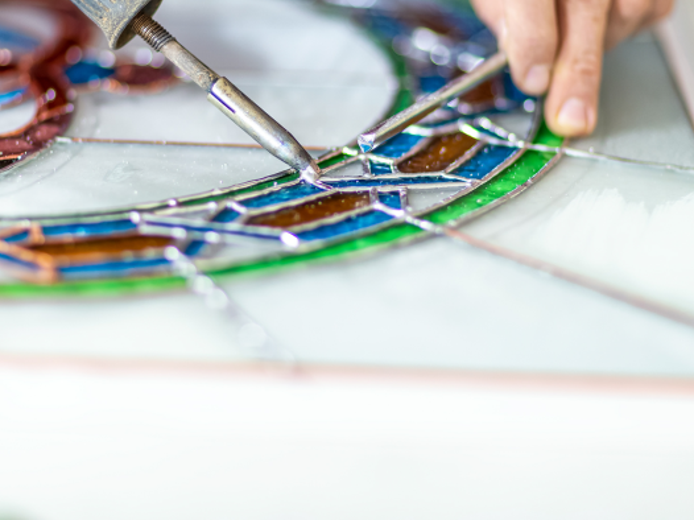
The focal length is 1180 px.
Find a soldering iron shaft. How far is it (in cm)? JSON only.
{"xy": [228, 99], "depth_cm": 53.4}
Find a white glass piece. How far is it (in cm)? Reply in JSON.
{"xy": [478, 320], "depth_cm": 45.5}
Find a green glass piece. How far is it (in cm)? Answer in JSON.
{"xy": [346, 247], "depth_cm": 48.8}
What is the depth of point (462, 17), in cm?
74.3
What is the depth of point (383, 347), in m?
0.441
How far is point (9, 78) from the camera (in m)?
0.626
